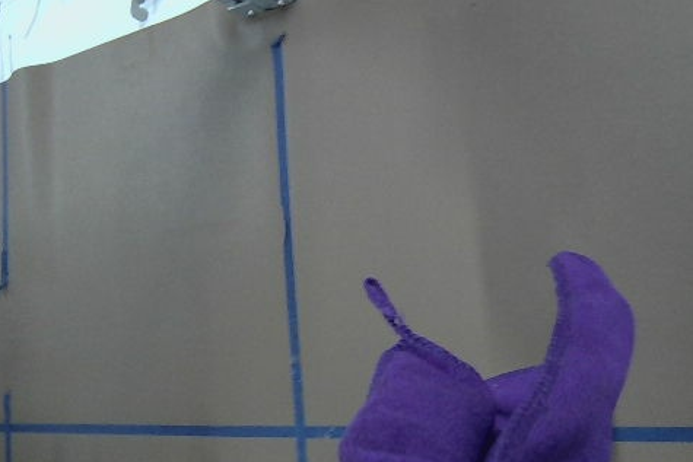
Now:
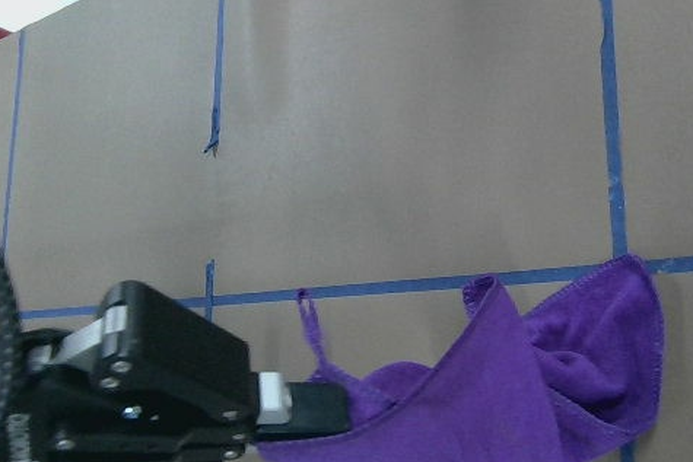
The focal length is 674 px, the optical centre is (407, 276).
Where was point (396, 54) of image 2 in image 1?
[141, 225]
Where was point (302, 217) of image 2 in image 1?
[75, 361]
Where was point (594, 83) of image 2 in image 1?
[280, 276]
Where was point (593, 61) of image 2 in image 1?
[279, 257]
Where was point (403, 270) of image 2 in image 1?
[151, 416]
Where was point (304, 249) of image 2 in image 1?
[77, 390]
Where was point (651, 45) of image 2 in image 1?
[317, 250]
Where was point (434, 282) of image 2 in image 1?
[173, 429]
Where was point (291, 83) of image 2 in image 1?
[63, 238]
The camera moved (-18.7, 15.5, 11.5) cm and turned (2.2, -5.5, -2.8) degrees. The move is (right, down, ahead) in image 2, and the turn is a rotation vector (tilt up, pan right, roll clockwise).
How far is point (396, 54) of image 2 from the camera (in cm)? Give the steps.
In image 1: (141, 225)
Lens distortion: small
With the camera's turn undone = (141, 225) rotated by (-2.2, 5.5, 2.8) degrees = (216, 241)
Disparity in y = 241 - 54 = 187 px
Pixels from centre = 241 - 276 = -35 px
Depth = (focal length * move down - pixels from centre * move ahead) / disparity = (674 * 15.5 - (-35) * 11.5) / 187 = (10447 - (-402.5)) / 187 = 10849.5 / 187 = 58.0 cm
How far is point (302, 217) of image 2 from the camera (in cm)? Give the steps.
In image 1: (75, 361)
Lens distortion: small
With the camera's turn undone = (75, 361) rotated by (-2.2, 5.5, 2.8) degrees = (146, 369)
Disparity in x = 146 - 302 = -156 px
Pixels from centre = 146 - 407 = -261 px
Depth = (focal length * move right - pixels from centre * move ahead) / disparity = (674 * (-18.7) - (-261) * 11.5) / (-156) = (-12603.8 - (-3001.5)) / (-156) = -9602.3 / (-156) = 61.6 cm
